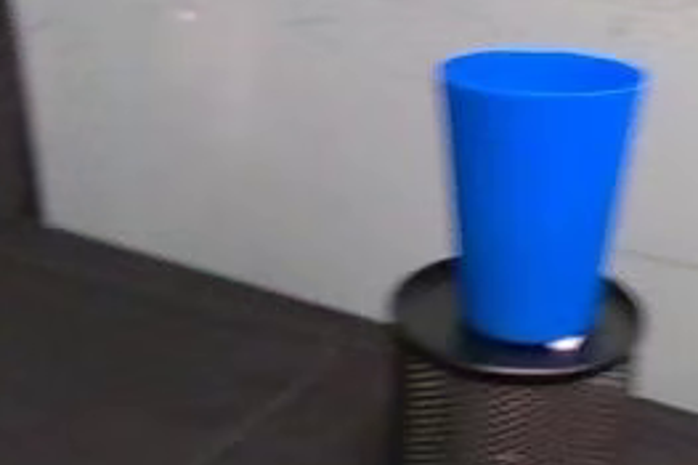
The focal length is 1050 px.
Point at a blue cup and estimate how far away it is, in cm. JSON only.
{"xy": [542, 120], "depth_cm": 29.2}
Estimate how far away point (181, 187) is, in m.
0.971
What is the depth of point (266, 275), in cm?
95.0
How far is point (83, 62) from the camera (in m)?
0.987
